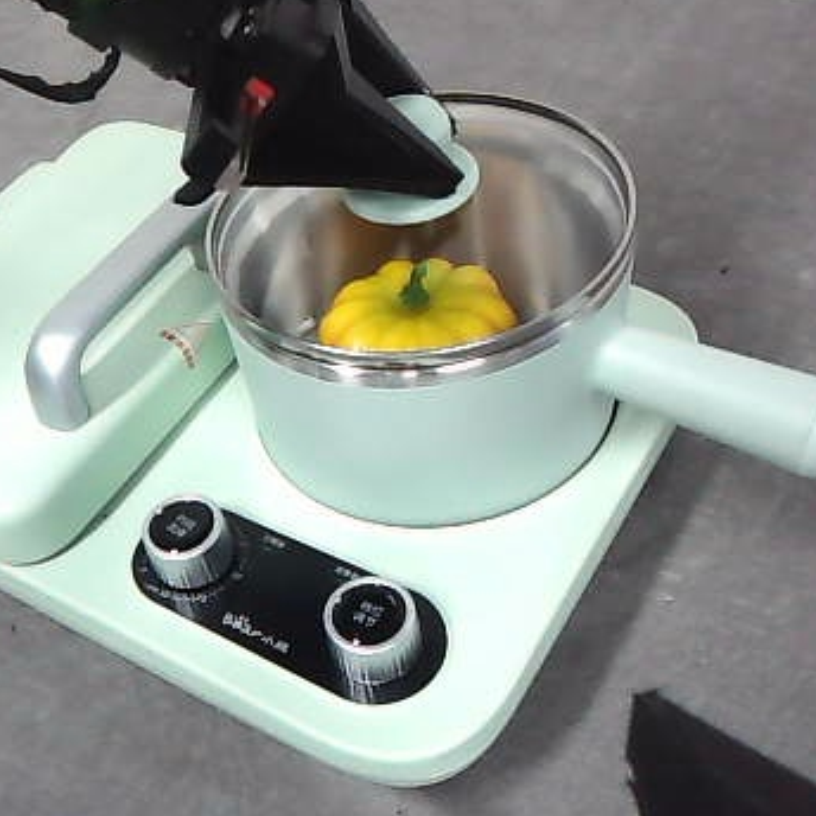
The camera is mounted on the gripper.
**Which direction and how far sideways to align the fingertips with the pumpkin at (418, 304) (centimeters)?**
6.3 centimeters right

**How far should I advance the hand so its fingertips are level with the pumpkin at (418, 304) (centimeters)?**
approx. 31.5 centimeters

